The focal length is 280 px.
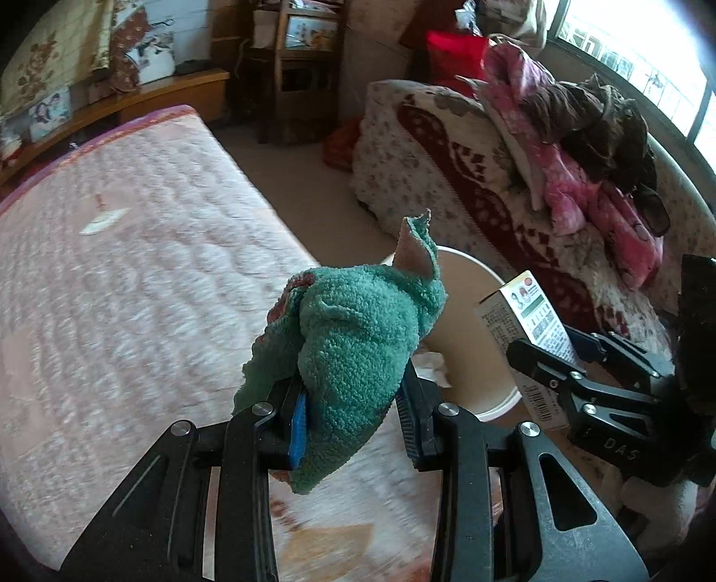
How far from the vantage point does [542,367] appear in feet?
0.380

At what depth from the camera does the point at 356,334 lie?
0.293 ft

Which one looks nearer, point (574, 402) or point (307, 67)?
point (574, 402)

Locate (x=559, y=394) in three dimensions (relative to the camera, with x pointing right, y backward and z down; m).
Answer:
(0.103, -0.102, 0.051)

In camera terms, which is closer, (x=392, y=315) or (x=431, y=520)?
(x=392, y=315)

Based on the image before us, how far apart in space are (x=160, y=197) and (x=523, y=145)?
2.263 ft

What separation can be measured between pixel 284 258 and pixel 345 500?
0.194 m

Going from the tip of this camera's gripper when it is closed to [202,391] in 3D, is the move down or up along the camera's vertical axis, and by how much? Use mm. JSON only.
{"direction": "down", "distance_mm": 31}

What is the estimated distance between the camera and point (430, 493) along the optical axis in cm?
14.3

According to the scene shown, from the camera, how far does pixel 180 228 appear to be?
0.763 feet

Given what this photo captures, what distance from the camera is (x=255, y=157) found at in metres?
1.134

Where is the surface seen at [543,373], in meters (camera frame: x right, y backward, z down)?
(0.098, -0.114, 0.042)

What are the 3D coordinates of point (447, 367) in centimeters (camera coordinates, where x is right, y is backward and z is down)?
(19.8, -54.3, 15.7)

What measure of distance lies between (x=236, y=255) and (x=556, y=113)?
0.697 metres

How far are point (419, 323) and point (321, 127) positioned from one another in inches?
57.26

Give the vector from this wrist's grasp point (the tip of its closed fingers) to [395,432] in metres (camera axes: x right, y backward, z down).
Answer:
(0.028, -0.035, 0.059)

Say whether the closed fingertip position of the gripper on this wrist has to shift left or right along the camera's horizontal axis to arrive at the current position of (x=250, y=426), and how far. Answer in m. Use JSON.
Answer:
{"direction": "left", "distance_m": 0.029}

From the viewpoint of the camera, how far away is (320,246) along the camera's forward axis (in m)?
0.879

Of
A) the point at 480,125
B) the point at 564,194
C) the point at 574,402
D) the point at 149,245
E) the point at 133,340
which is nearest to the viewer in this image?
the point at 574,402

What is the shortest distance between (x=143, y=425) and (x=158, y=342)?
2.50 inches

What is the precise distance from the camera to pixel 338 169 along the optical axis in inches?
46.01

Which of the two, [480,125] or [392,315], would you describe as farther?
[480,125]

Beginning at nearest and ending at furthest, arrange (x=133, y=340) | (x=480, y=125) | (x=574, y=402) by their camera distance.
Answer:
(x=574, y=402), (x=133, y=340), (x=480, y=125)

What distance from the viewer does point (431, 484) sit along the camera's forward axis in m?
0.147

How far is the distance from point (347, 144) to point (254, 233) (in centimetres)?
104.6

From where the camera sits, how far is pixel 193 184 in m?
0.276

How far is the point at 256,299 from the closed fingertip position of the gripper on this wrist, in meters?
0.110
